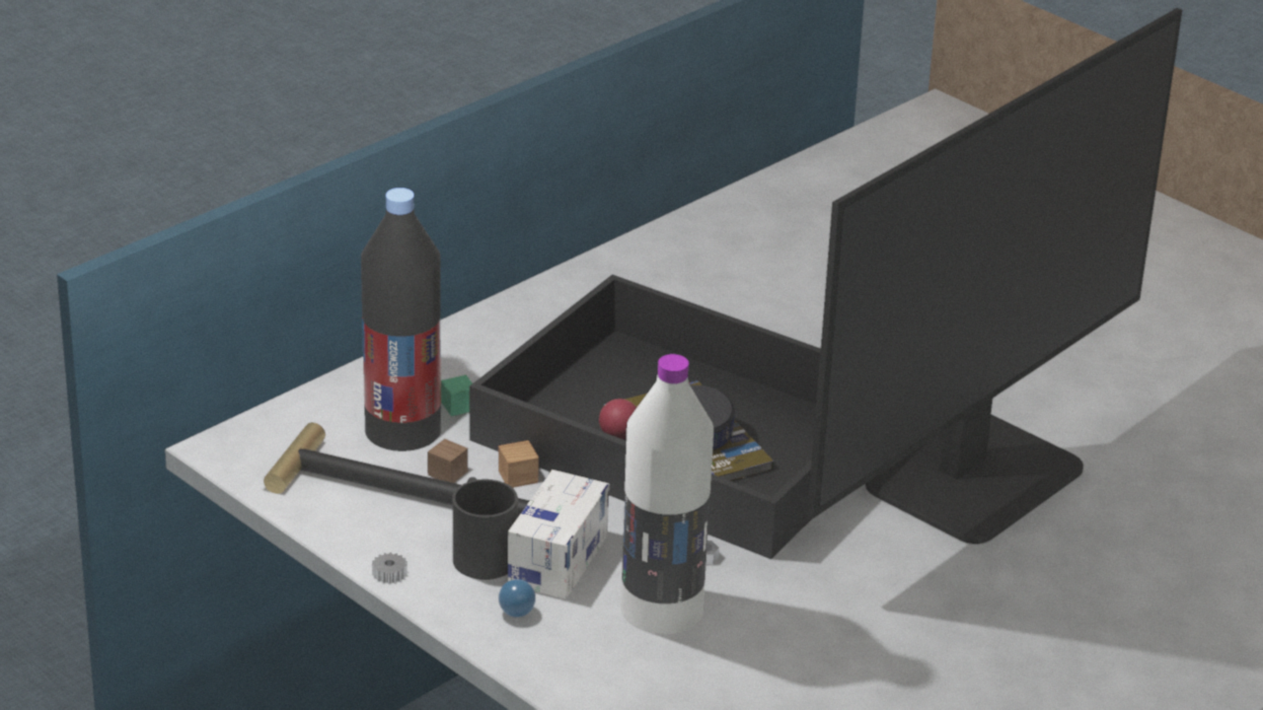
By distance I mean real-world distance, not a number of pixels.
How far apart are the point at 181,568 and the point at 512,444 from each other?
1.941 feet

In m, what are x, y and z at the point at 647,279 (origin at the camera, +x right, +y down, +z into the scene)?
(0.020, -0.095, 3.678)

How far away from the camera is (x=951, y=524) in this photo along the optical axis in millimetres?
3241

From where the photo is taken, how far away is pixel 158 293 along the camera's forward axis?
11.309ft

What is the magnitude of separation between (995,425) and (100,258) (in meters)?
1.052

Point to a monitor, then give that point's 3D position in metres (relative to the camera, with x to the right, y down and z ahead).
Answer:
[986, 289], at (0.383, -0.071, 3.170)

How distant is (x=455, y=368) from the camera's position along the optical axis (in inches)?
137.51

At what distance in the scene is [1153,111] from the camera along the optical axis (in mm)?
3307

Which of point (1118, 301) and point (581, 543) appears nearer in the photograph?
point (581, 543)

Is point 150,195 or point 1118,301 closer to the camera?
point 1118,301

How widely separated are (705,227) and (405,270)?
0.673 m

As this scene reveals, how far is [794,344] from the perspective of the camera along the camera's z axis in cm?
342.3

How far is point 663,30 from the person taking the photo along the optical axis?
12.862 feet

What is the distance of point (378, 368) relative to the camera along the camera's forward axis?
10.795 ft

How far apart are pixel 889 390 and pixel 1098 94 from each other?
1.347ft

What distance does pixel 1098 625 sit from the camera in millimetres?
3112

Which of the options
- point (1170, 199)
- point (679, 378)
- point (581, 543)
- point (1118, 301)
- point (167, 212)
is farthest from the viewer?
point (167, 212)

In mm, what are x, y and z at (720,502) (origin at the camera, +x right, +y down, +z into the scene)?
(97, 161, 3194)
